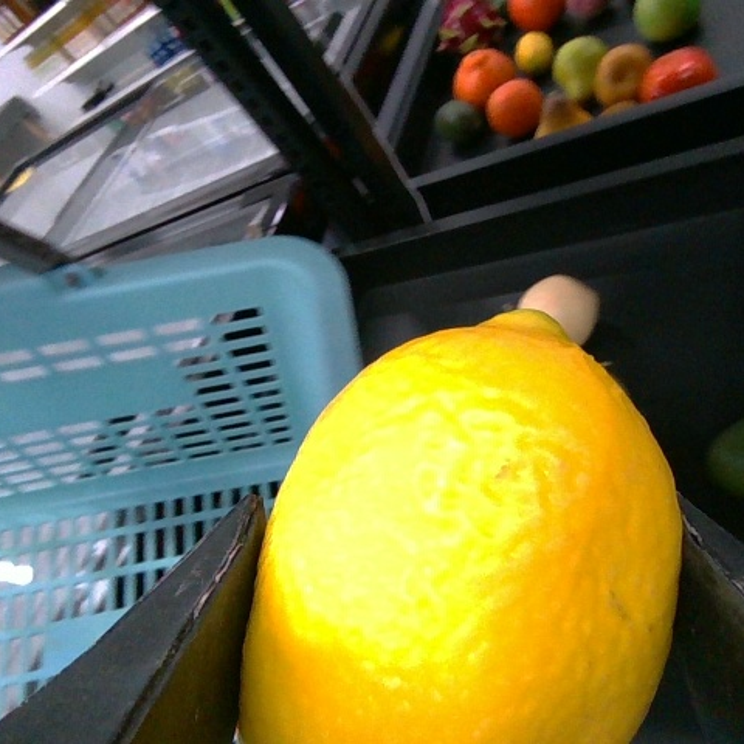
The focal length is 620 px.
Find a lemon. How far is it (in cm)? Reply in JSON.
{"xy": [473, 541], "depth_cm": 6.8}
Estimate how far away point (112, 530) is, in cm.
40.6
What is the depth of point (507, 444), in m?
0.071
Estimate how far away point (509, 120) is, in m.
0.951
